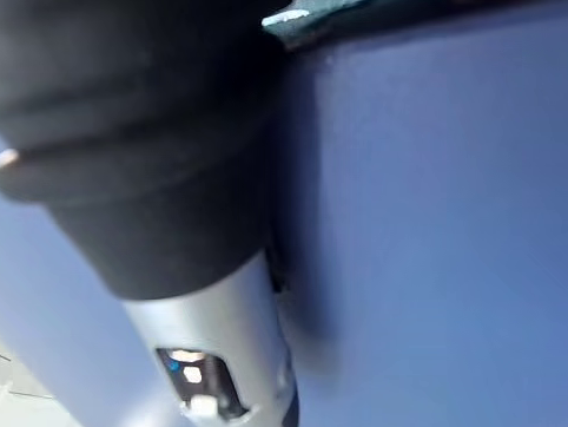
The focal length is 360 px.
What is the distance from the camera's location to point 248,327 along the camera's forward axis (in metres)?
0.077

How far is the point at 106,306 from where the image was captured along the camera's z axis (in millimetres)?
142

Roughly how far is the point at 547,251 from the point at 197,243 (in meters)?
0.065

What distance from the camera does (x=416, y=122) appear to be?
0.063 metres

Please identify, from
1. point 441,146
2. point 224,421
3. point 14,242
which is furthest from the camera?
point 14,242

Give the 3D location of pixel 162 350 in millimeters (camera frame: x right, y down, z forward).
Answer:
(-27, 30, 77)

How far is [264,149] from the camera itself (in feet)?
0.231

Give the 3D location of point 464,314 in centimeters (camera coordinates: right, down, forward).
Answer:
(4.2, 2.3, 8.1)

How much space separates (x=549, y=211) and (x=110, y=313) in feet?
0.487

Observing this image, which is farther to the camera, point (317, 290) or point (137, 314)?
point (317, 290)

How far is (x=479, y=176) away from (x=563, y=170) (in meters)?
0.013

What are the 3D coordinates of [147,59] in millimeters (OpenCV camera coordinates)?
(-18, -20, 46)

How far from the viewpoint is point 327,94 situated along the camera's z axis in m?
0.066

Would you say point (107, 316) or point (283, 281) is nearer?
point (283, 281)

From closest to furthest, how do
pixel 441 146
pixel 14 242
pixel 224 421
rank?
pixel 441 146, pixel 224 421, pixel 14 242

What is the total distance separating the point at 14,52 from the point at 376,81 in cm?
5.2

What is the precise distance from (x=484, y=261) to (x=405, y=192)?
0.071 feet

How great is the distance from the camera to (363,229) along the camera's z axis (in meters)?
0.079

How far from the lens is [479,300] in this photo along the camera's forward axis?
0.256 feet

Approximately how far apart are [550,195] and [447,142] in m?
0.020

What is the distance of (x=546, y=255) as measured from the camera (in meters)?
0.067

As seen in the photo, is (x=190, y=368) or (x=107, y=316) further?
(x=107, y=316)

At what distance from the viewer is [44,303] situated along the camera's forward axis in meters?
0.158
